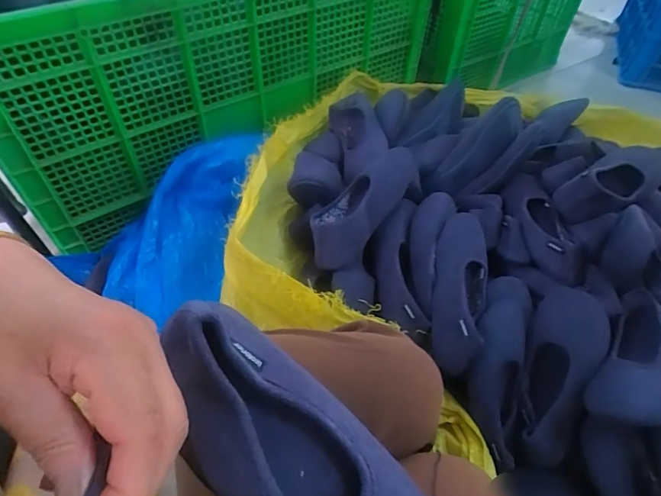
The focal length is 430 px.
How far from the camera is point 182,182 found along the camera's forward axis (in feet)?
2.805

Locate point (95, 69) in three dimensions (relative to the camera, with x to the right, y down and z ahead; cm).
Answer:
(-39.4, -29.8, 71.8)

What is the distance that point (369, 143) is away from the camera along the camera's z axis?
851mm

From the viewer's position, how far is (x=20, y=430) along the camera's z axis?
172mm

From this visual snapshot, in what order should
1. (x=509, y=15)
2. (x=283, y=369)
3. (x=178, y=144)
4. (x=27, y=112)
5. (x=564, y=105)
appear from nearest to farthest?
(x=283, y=369)
(x=27, y=112)
(x=178, y=144)
(x=564, y=105)
(x=509, y=15)

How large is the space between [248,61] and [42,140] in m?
0.411

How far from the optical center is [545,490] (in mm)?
618

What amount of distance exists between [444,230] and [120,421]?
593 mm

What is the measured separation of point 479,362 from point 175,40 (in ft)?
2.437

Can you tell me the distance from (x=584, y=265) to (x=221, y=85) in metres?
0.756

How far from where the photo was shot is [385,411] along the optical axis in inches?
12.87

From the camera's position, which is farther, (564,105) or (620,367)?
(564,105)

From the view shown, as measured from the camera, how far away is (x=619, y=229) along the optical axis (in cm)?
66.1

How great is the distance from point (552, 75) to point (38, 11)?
5.742 ft

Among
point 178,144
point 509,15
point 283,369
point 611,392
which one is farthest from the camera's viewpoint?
point 509,15

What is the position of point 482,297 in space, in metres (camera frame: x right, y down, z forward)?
(0.245, 0.081, 0.694)

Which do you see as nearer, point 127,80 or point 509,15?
point 127,80

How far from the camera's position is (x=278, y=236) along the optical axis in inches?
30.33

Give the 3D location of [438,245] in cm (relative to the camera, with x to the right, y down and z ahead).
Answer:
(17.1, -0.4, 68.0)

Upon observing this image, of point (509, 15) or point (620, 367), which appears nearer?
point (620, 367)

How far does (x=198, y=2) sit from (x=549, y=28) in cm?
145.1

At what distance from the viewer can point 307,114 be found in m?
0.887

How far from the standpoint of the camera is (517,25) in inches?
57.58
